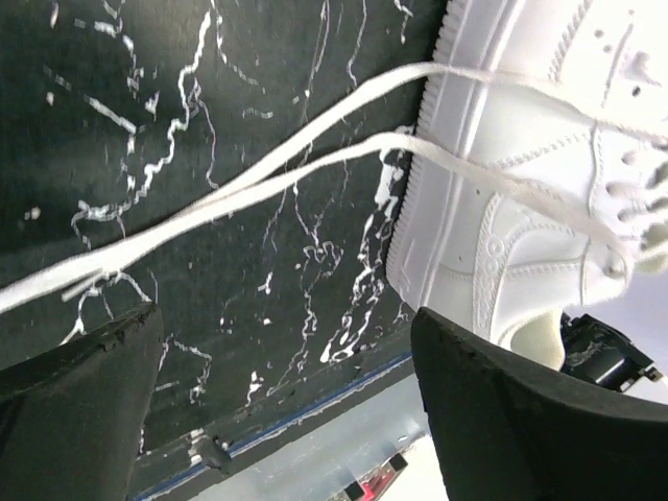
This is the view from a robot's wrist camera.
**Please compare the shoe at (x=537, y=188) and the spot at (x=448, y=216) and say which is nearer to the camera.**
The shoe at (x=537, y=188)

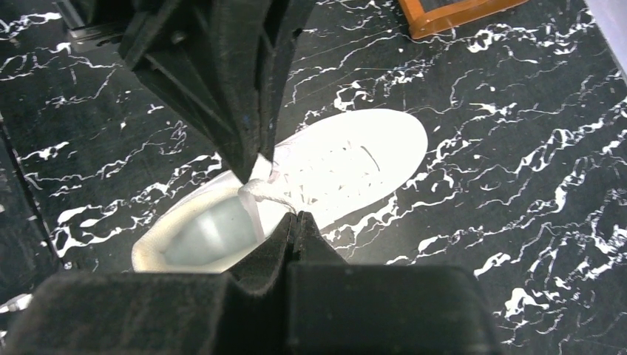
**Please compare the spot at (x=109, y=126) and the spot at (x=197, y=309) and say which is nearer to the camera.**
The spot at (x=197, y=309)

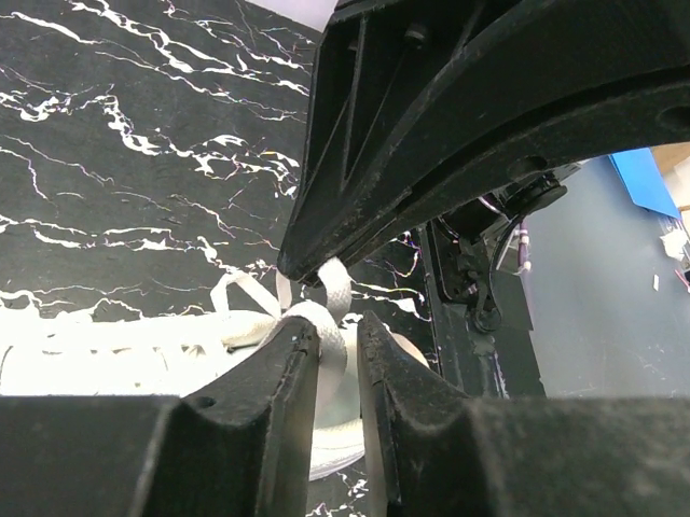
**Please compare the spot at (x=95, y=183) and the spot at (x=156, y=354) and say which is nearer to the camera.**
The spot at (x=156, y=354)

